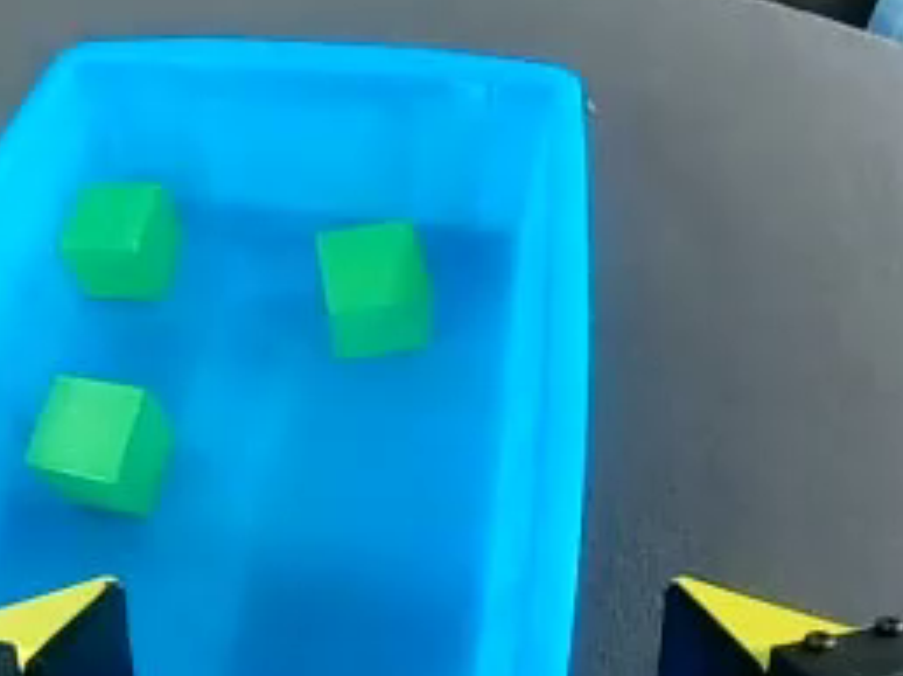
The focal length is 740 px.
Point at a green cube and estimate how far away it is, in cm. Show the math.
Position in the image: (372, 267)
Edge pixels: (367, 225), (388, 352)
Size in pixels = √((388 − 367)² + (352 − 225)²) = 129 px
True size ≈ 3.9 cm
Depth = focal length × true size / size in pixels = 740 × 3.9 / 129 = 22.4 cm
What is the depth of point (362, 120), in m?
0.22
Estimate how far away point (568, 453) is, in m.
0.14
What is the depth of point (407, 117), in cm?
22.1
